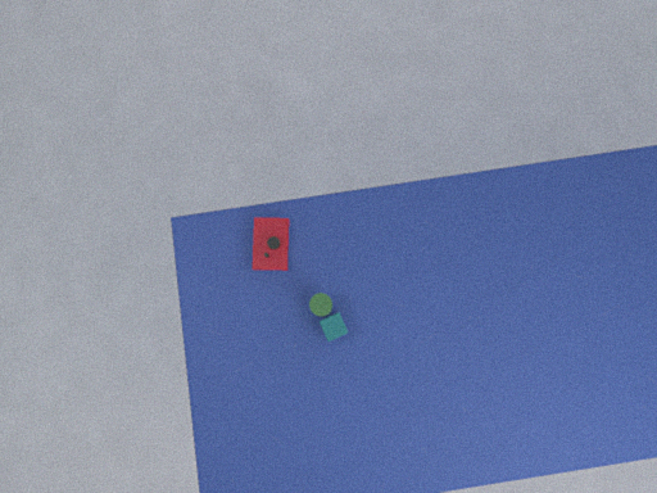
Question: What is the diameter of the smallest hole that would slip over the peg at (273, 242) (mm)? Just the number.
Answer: 22

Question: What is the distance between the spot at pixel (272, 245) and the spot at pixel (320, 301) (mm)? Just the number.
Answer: 127

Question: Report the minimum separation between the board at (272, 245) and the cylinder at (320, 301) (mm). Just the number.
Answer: 66

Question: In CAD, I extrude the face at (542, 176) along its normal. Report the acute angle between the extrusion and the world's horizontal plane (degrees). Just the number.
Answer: 90

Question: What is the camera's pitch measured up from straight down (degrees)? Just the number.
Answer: 9

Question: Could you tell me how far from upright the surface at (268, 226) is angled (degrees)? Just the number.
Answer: 90

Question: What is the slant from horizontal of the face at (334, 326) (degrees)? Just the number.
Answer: 0

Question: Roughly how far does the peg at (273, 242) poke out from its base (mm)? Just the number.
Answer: 12

